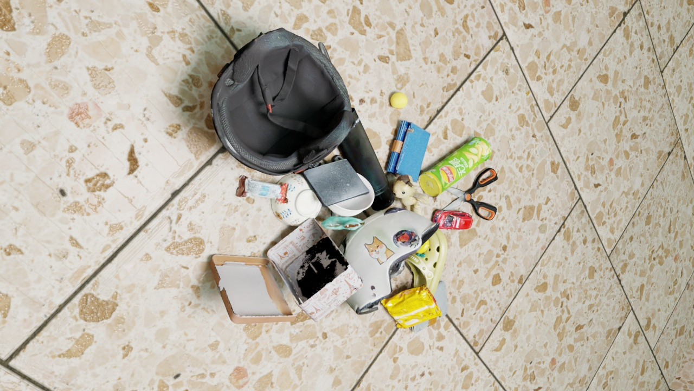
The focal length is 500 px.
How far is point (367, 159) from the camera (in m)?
1.107
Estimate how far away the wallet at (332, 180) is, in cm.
105.9
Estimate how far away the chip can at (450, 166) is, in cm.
130.1
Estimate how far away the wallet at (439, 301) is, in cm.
133.6
